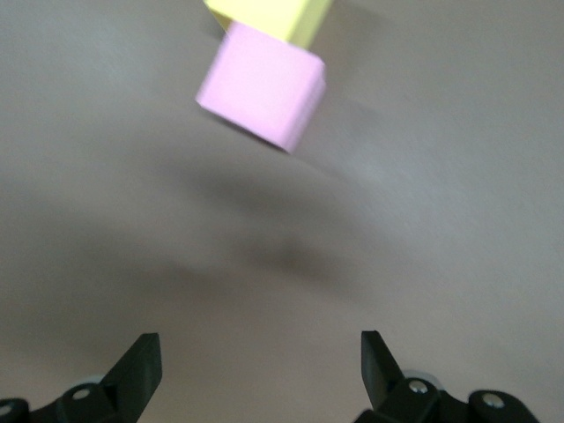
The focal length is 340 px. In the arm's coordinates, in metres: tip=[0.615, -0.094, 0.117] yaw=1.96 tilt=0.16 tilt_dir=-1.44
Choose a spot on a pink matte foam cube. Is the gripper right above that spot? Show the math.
Pink matte foam cube: at (263, 85)
Spot straight below the gripper: (292, 273)
Error right in the picture: about -0.011 m
Error up in the picture: about 0.136 m
Picture right, in the arm's axes = (cos(yaw), sin(yaw)) = (cos(1.96), sin(1.96)) = (-0.379, 0.925)
Picture up, in the arm's axes = (-sin(yaw), cos(yaw)) = (-0.925, -0.379)
Move = error right * picture right + error up * picture up = -0.011 * (-0.379, 0.925) + 0.136 * (-0.925, -0.379) = (-0.122, -0.062) m
Target = tip + move = (0.615, -0.094) + (-0.122, -0.062) = (0.493, -0.156) m
Distance to move = sqrt((-0.122)^2 + (-0.062)^2) = 0.137 m
Lined up (within 0.02 m)? 0.137 >= 0.02, so no
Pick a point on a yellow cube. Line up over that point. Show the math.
Yellow cube: at (293, 21)
Spot straight below the gripper: (292, 273)
Error right in the picture: about 0.009 m
Error up in the picture: about 0.176 m
Picture right, in the arm's axes = (cos(yaw), sin(yaw)) = (cos(1.96), sin(1.96)) = (-0.379, 0.925)
Picture up, in the arm's axes = (-sin(yaw), cos(yaw)) = (-0.925, -0.379)
Move = error right * picture right + error up * picture up = 0.009 * (-0.379, 0.925) + 0.176 * (-0.925, -0.379) = (-0.166, -0.058) m
Target = tip + move = (0.615, -0.094) + (-0.166, -0.058) = (0.449, -0.152) m
Distance to move = sqrt((-0.166)^2 + (-0.058)^2) = 0.176 m
Lined up to begin with (within 0.02 m)? 0.176 >= 0.02, so no
